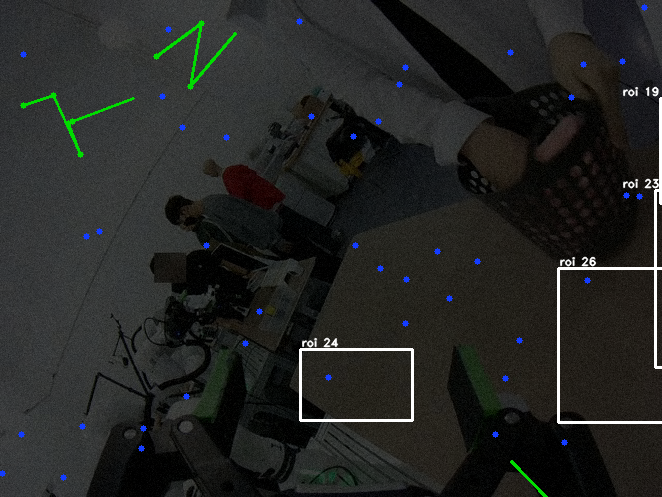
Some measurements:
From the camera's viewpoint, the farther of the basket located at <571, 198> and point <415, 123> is point <415, 123>.
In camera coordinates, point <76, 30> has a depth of 328 centimetres.
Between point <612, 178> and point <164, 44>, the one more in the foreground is point <612, 178>.
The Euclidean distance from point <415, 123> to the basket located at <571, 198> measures 28 centimetres.
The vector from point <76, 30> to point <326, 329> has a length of 490 centimetres.
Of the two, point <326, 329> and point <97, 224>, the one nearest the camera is point <326, 329>.
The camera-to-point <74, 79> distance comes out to 334 centimetres.
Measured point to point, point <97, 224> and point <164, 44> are 226 centimetres apart.
